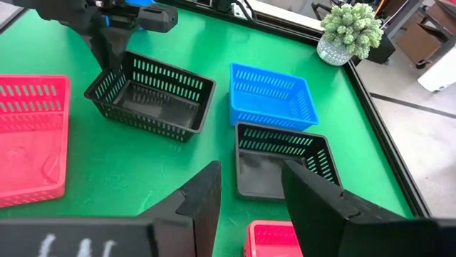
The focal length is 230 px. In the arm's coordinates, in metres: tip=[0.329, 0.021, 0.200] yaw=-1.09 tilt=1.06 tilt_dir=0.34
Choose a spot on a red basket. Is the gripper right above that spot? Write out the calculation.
Red basket: at (33, 95)
Spot straight below the gripper: (196, 256)
Gap right in the picture ~ -0.225 m
Gap up in the picture ~ 0.159 m
Picture right, in the arm's axes = (cos(yaw), sin(yaw)) = (cos(-1.09), sin(-1.09)) = (0.462, -0.887)
Picture up, in the arm's axes = (-sin(yaw), cos(yaw)) = (0.887, 0.462)
Move = gap right * picture right + gap up * picture up = -0.225 * (0.462, -0.887) + 0.159 * (0.887, 0.462) = (0.037, 0.273) m
New position = tip + move = (0.329, 0.021) + (0.037, 0.273) = (0.366, 0.294) m
Distance to move = sqrt(0.037**2 + 0.273**2) = 0.275 m
Lined up (within 0.02 m)? 0.275 >= 0.02, so no
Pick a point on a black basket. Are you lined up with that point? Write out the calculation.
Black basket: at (152, 96)
Spot straight below the gripper: (196, 256)
Gap right in the picture ~ -0.095 m
Gap up in the picture ~ 0.229 m
Picture right, in the arm's axes = (cos(yaw), sin(yaw)) = (cos(-1.09), sin(-1.09)) = (0.462, -0.887)
Picture up, in the arm's axes = (-sin(yaw), cos(yaw)) = (0.887, 0.462)
Move = gap right * picture right + gap up * picture up = -0.095 * (0.462, -0.887) + 0.229 * (0.887, 0.462) = (0.159, 0.190) m
New position = tip + move = (0.329, 0.021) + (0.159, 0.190) = (0.488, 0.211) m
Distance to move = sqrt(0.159**2 + 0.190**2) = 0.248 m
Lined up (within 0.02 m)? 0.248 >= 0.02, so no
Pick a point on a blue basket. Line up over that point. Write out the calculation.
Blue basket: at (271, 102)
Spot straight below the gripper: (196, 256)
Gap right in the picture ~ 0.120 m
Gap up in the picture ~ 0.270 m
Picture right, in the arm's axes = (cos(yaw), sin(yaw)) = (cos(-1.09), sin(-1.09)) = (0.462, -0.887)
Picture up, in the arm's axes = (-sin(yaw), cos(yaw)) = (0.887, 0.462)
Move = gap right * picture right + gap up * picture up = 0.120 * (0.462, -0.887) + 0.270 * (0.887, 0.462) = (0.295, 0.018) m
New position = tip + move = (0.329, 0.021) + (0.295, 0.018) = (0.624, 0.039) m
Distance to move = sqrt(0.295**2 + 0.018**2) = 0.296 m
Lined up before the move (within 0.02 m)? 0.296 >= 0.02, so no
